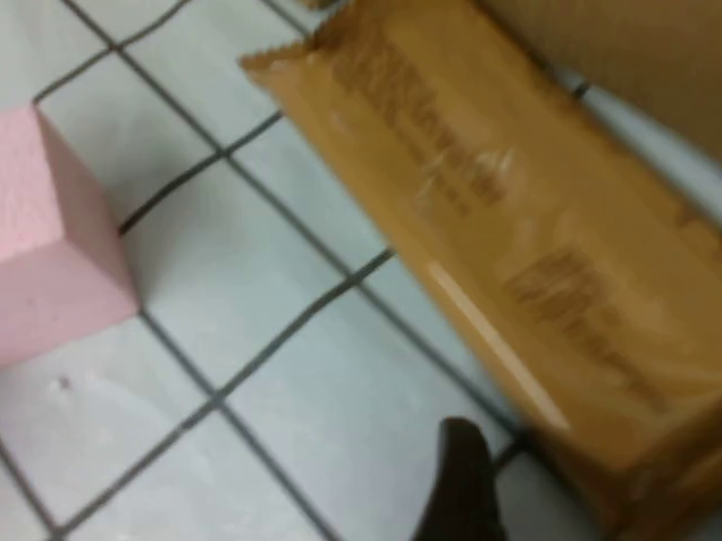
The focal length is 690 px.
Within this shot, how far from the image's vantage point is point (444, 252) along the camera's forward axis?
5.69 inches

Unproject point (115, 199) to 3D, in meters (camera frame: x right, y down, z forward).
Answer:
(-0.060, -0.017, 0.168)

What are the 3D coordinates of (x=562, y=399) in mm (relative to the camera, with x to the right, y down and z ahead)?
(38, 25, 130)

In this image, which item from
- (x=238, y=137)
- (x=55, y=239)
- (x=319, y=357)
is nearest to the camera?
(x=55, y=239)

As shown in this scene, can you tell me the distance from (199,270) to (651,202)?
0.099 meters

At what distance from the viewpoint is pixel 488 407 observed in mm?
140

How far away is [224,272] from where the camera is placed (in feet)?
0.517

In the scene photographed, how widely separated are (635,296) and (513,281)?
2.3cm

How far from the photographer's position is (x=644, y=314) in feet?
0.442

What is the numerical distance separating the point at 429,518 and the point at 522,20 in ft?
0.434

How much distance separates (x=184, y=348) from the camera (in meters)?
0.150

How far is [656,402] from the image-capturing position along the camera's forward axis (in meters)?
0.128

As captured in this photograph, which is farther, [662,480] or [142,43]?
[142,43]

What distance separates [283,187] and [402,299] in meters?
0.041

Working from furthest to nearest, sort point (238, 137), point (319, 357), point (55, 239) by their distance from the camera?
1. point (238, 137)
2. point (319, 357)
3. point (55, 239)

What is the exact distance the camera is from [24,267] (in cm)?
12.6

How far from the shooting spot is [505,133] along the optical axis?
0.153 m

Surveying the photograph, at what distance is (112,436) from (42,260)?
0.040m

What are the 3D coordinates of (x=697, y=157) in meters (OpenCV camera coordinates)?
(0.079, -0.027, 0.164)

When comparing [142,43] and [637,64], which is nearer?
[637,64]

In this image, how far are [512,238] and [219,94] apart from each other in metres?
0.087

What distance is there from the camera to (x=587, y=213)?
0.474 ft
